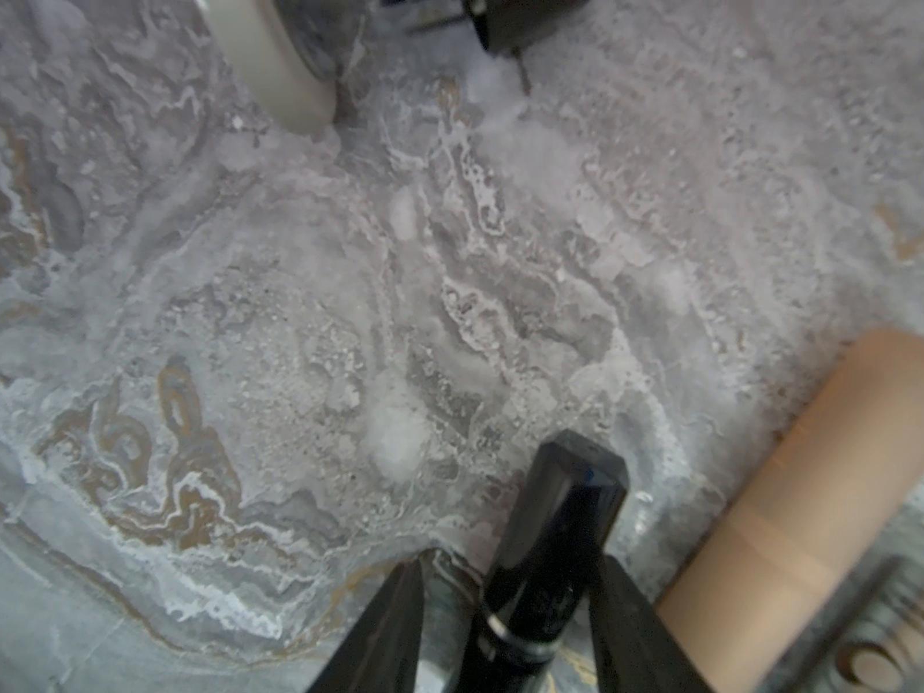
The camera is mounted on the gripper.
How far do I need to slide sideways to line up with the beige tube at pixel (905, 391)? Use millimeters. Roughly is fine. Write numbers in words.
seventy-one millimetres to the right
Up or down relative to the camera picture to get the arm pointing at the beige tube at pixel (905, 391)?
up
